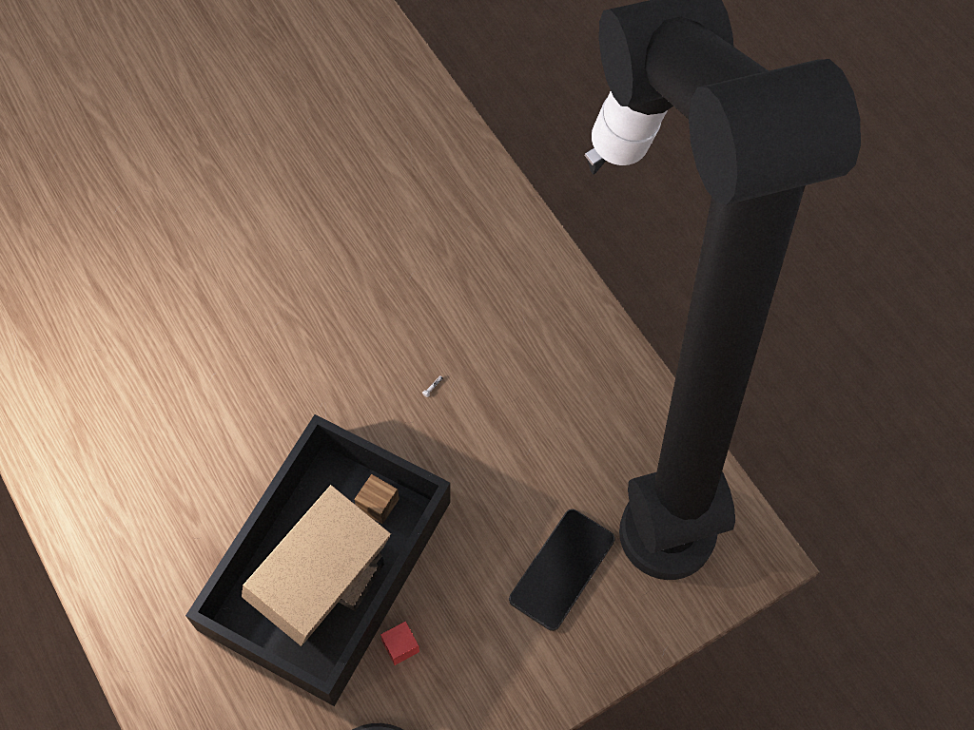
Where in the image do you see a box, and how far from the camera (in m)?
(315,565), 1.474 m

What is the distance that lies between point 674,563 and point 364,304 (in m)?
0.567

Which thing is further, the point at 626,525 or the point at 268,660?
the point at 626,525

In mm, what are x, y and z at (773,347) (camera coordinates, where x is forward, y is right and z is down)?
(2663, 614, -38)

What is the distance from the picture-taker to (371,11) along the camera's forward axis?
200.4cm

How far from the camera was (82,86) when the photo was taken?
6.321 ft

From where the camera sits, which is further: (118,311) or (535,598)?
(118,311)

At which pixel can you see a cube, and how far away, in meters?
(399, 643), 1.528 meters

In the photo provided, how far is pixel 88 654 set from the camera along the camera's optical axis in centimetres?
154.9

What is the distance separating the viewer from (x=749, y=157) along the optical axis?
93.9cm

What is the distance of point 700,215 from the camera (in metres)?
2.805

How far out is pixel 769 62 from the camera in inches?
118.06

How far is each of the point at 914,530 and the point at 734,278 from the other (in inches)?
62.69

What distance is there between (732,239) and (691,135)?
0.097m

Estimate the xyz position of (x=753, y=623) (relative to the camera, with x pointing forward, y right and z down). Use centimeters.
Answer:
(240.2, 51.5, 49.9)

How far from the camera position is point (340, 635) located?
1.563 meters

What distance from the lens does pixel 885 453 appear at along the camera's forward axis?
2562 millimetres

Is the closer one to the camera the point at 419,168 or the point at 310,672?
the point at 310,672

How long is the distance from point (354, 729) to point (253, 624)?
186 millimetres
